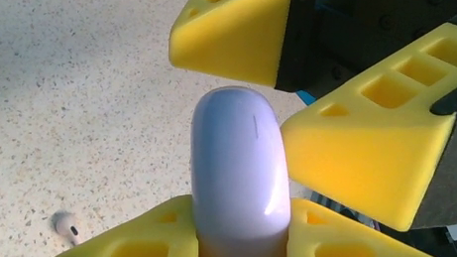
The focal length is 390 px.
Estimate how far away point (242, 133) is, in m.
0.08
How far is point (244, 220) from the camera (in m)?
0.07
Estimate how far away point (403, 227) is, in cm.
9.8
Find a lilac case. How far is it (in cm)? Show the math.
Pixel: (239, 180)
Edge pixels: (192, 196), (289, 192)
Apparent size = sqrt((289 - 192)**2 + (196 - 192)**2) = 97 px
Physical size ~ 1.9 cm
Distance from the camera = focal length * physical size / apparent size = 390 * 1.9 / 97 = 7.6 cm
